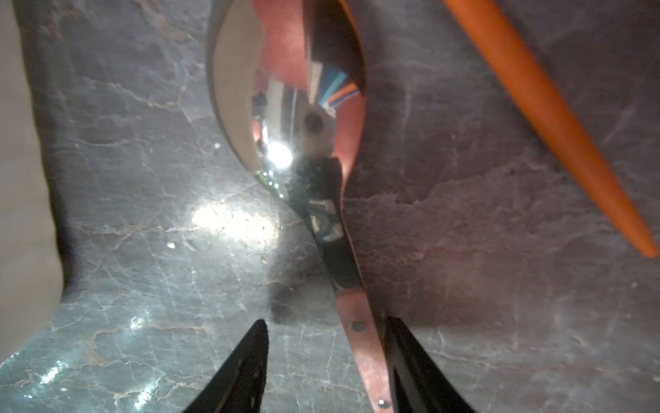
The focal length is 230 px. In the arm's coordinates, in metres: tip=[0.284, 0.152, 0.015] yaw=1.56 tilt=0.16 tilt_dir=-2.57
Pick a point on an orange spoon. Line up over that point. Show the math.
Orange spoon: pixel (528, 83)
Going straight down, the gripper lands at: (329, 321)
Gap right in the picture: about 0.055 m
Gap up in the picture: about 0.088 m
Picture right, in the arm's axes = (cos(yaw), sin(yaw)) = (cos(1.56), sin(1.56)) = (0.011, 1.000)
Picture up, in the arm's axes = (-sin(yaw), cos(yaw)) = (-1.000, 0.011)
Move = gap right * picture right + gap up * picture up = 0.055 * (0.011, 1.000) + 0.088 * (-1.000, 0.011) = (-0.087, 0.056) m
Target = tip + move = (0.284, 0.152) + (-0.087, 0.056) = (0.197, 0.208) m
Length of the move = sqrt((-0.087)^2 + 0.056^2) = 0.103 m
Lined up before the move (within 0.02 m)? 0.103 >= 0.02, so no
